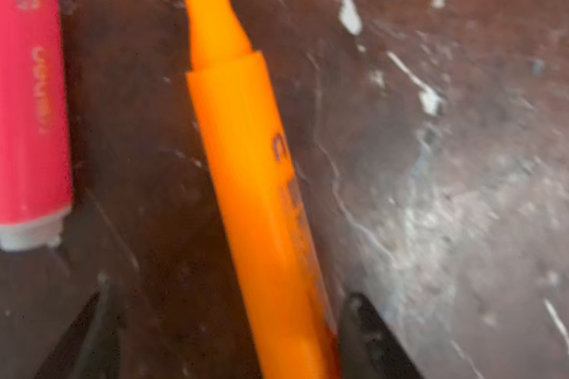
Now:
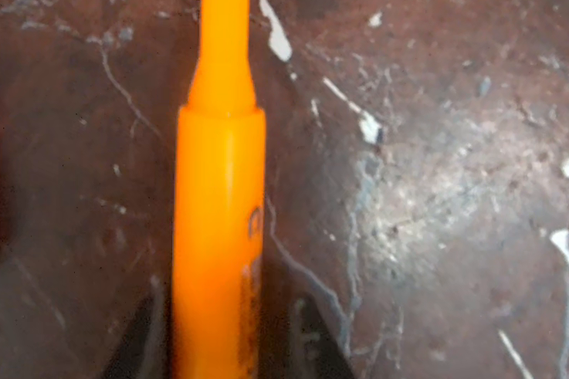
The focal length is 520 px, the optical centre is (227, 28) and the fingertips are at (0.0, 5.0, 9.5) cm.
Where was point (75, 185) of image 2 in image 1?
[156, 138]
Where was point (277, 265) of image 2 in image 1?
[338, 223]
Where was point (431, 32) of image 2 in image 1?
[489, 15]
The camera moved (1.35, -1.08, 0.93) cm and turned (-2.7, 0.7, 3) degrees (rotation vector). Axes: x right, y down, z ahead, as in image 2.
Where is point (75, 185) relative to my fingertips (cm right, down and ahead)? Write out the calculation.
Same point in image 1: (156, 138)
Lens distortion: small
With the camera's turn undone = (156, 138) rotated by (2.7, -0.7, -3) degrees = (155, 116)
Parallax in x = 155 - 75 = 80 px
Pixels from centre = 155 - 227 = -72 px
Depth = (focal length * move right - pixels from centre * move ahead) / parallax = (520 * 1.35 - (-72) * 0.93) / 80 = (702 - (-66.96)) / 80 = 768.96 / 80 = 9.6 cm
Right of the camera: about -2.8 cm
Down from the camera: about 2.7 cm
Offset = (right, down, depth) - fingertips = (-2.8, 2.7, 9.6) - (0.0, 5.0, 9.5) = (-2.8, -2.3, 0.1) cm
Between the fingers? no
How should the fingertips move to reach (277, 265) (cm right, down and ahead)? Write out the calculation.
Same point in image 1: (338, 223)
Lens distortion: small
With the camera's turn undone = (338, 223) rotated by (2.7, -0.7, -3) degrees = (339, 189)
Parallax in y = 189 - 265 = -76 px
Pixels from centre = 189 - 28 = 161 px
Depth = (focal length * move down - pixels from centre * move ahead) / parallax = (520 * (-1.08) - 161 * 0.93) / (-76) = (-561.6 - 149.73) / (-76) = -711.33 / (-76) = 9.4 cm
Right of the camera: about 0.9 cm
Down from the camera: about 4.0 cm
Offset = (right, down, depth) - fingertips = (0.9, 4.0, 9.4) - (0.0, 5.0, 9.5) = (0.9, -1.0, -0.1) cm
Between the fingers? maybe
